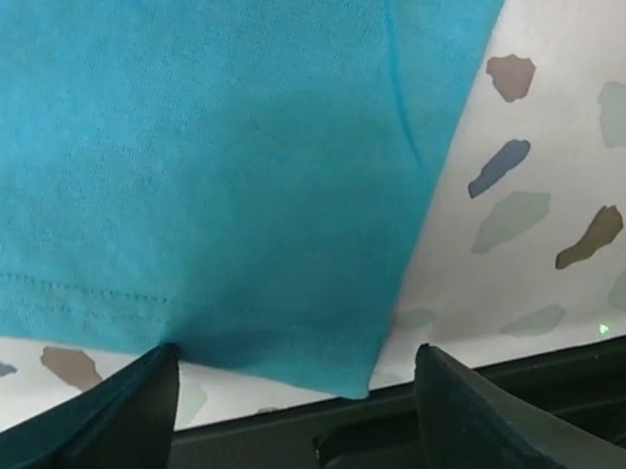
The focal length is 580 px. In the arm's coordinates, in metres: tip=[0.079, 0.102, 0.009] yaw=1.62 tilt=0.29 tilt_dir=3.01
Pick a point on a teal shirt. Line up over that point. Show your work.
Teal shirt: at (187, 150)
Spot straight below the gripper: (295, 352)
Error right in the image: about -0.022 m
Error up in the image: about 0.056 m
Image right, in the arm's axes = (cos(yaw), sin(yaw)) = (cos(1.62), sin(1.62)) = (-0.049, 0.999)
Image up, in the arm's axes = (-sin(yaw), cos(yaw)) = (-0.999, -0.049)
Move = error right * image right + error up * image up = -0.022 * (-0.049, 0.999) + 0.056 * (-0.999, -0.049) = (-0.055, -0.025) m
New position = tip + move = (0.079, 0.102) + (-0.055, -0.025) = (0.024, 0.077) m
Length of the move = sqrt((-0.055)^2 + (-0.025)^2) = 0.060 m
Lined up to begin with (within 0.02 m)? 0.060 >= 0.02, so no
